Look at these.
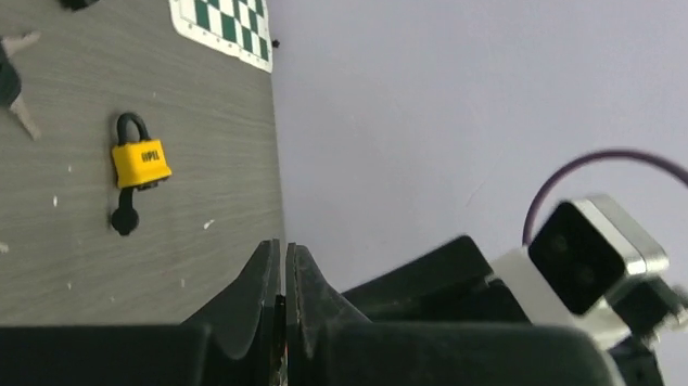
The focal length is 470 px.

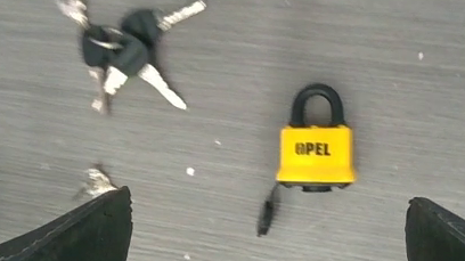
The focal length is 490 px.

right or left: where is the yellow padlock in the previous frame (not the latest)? left
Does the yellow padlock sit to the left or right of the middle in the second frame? right
